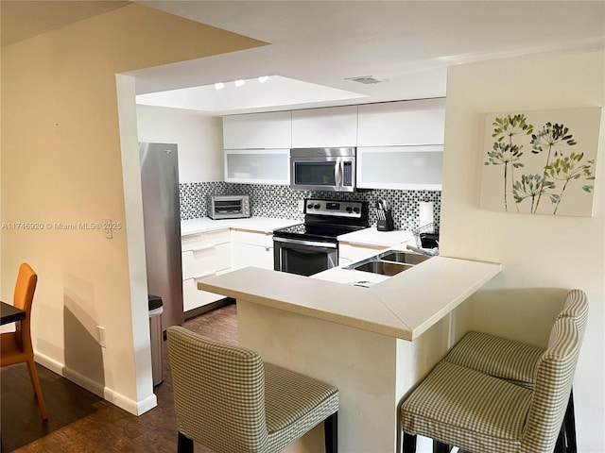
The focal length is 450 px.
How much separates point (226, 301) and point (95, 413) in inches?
84.6

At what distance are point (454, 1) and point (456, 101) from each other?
93 cm

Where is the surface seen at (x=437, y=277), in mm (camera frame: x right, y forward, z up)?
(614, 2066, -235)

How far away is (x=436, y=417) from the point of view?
1.62m

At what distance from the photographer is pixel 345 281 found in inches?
101

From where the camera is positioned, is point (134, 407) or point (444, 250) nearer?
point (444, 250)

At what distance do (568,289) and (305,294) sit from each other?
1280 millimetres

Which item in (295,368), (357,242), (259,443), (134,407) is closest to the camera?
(259,443)

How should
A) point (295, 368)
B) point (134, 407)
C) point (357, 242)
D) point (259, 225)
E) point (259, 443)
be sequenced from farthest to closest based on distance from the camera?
point (259, 225)
point (357, 242)
point (134, 407)
point (295, 368)
point (259, 443)

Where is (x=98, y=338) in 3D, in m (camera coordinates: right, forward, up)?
(-1.38, 3.08, -0.76)

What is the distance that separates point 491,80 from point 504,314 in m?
1.18

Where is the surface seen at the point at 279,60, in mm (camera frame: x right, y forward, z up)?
(-114, 2230, 816)

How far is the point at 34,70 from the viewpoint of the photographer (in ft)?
10.2

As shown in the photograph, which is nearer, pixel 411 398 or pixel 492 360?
pixel 411 398

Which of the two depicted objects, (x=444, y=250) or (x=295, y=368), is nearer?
(x=295, y=368)

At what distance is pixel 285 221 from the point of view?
5.04m

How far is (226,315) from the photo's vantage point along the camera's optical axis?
4.68m

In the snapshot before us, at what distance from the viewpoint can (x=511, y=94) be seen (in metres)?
2.18

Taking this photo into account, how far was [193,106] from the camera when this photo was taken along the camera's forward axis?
14.9 feet

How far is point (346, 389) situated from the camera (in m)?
1.81

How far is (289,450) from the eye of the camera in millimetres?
2113

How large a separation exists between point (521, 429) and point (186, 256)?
3.38 metres

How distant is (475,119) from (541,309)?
99 cm
